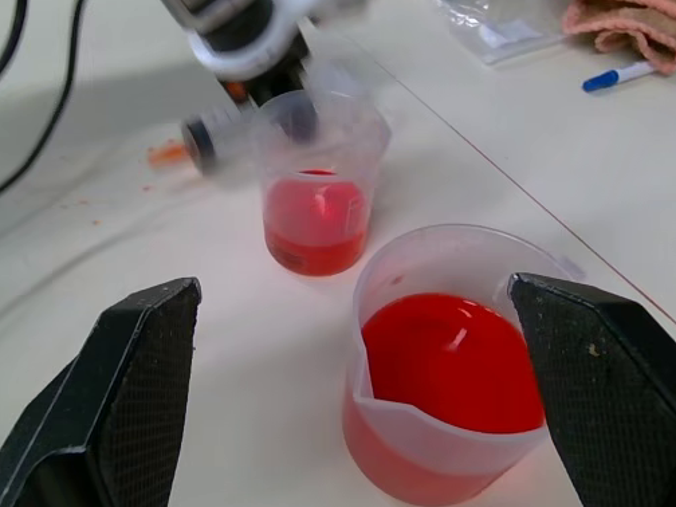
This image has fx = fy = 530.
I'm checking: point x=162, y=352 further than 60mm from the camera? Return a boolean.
true
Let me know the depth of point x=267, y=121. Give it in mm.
287mm
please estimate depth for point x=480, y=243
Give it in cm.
23.5cm
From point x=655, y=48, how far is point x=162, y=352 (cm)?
56.6cm
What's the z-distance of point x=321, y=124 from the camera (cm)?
30.5cm
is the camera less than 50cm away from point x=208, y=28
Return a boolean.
true
